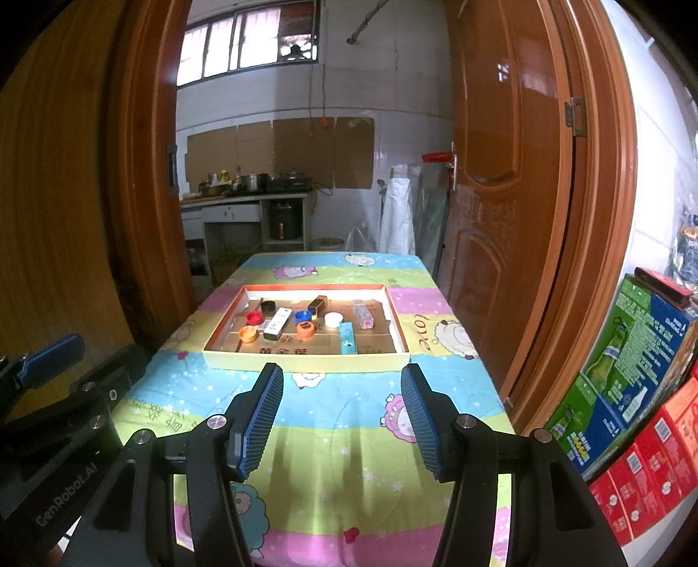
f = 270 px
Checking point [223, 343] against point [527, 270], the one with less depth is point [223, 343].
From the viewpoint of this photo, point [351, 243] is one hundred sixty-four centimetres away.
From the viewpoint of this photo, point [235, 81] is one hundred seventy-five centimetres away.
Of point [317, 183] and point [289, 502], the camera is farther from point [317, 183].
